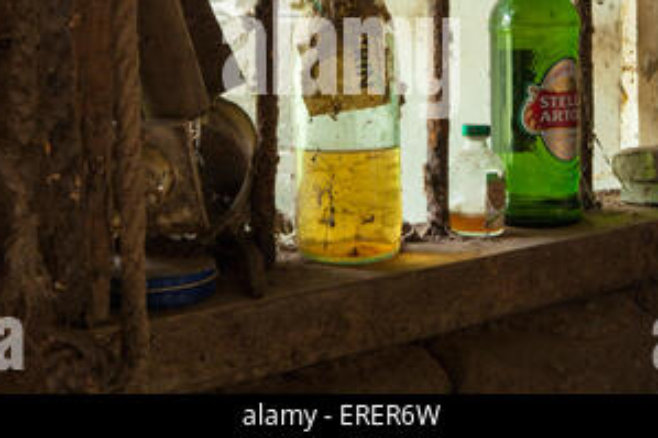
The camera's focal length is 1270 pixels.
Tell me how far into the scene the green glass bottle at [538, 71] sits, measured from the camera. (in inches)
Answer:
37.8 in.
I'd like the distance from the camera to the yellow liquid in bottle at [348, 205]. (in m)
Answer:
0.871 m.
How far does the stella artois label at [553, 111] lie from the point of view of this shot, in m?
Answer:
0.960 m.
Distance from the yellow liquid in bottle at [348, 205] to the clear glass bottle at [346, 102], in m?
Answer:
0.071 m.
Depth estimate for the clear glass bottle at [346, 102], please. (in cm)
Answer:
87.1 cm.
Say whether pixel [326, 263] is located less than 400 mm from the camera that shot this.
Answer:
No.
